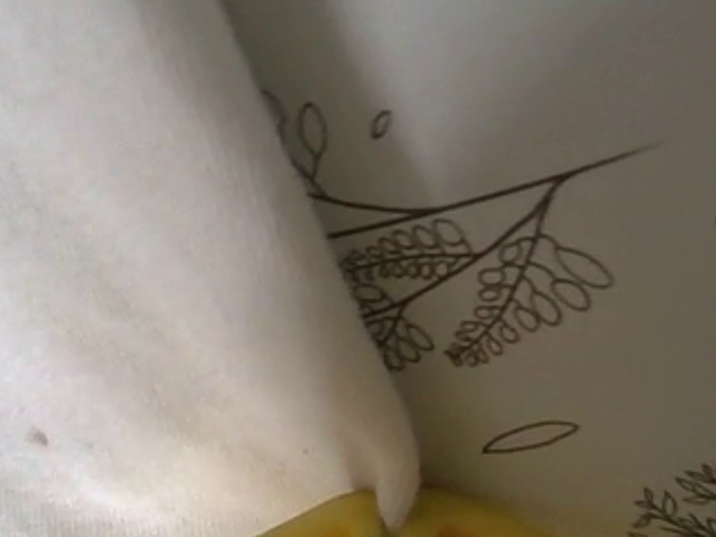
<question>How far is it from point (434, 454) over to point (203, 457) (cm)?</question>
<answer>About 2.5 cm apart.</answer>
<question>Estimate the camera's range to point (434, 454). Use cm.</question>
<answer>9.0 cm.</answer>
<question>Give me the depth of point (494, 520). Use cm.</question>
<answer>I'd estimate 8.4 cm.</answer>
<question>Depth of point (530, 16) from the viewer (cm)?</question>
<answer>The camera is 6.0 cm from point (530, 16).</answer>
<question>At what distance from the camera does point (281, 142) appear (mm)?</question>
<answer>Approximately 75 mm.</answer>
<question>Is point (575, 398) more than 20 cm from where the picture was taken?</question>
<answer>no</answer>
